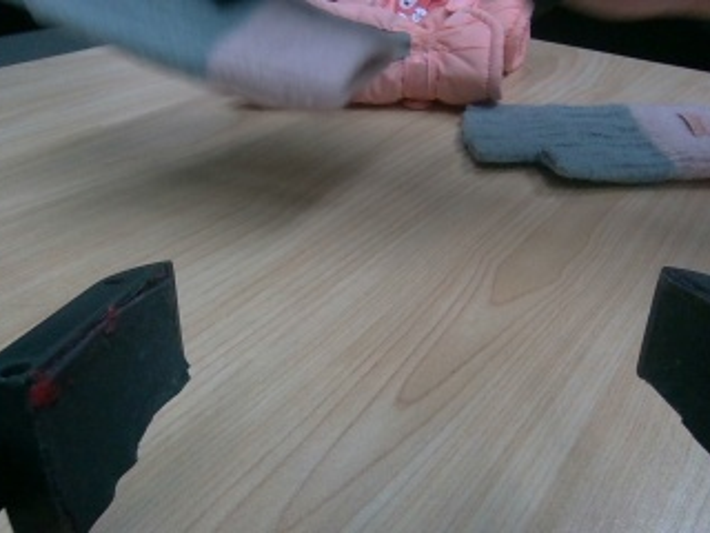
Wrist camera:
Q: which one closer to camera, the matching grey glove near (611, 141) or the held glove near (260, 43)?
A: held glove
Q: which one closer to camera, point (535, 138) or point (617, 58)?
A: point (535, 138)
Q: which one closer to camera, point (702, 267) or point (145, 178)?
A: point (702, 267)
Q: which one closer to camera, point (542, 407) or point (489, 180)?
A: point (542, 407)
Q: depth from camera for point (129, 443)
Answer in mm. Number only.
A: 77
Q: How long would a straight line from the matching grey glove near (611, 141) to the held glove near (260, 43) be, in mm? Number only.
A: 202
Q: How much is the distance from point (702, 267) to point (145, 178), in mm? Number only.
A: 274
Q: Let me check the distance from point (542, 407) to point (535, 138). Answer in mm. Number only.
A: 180
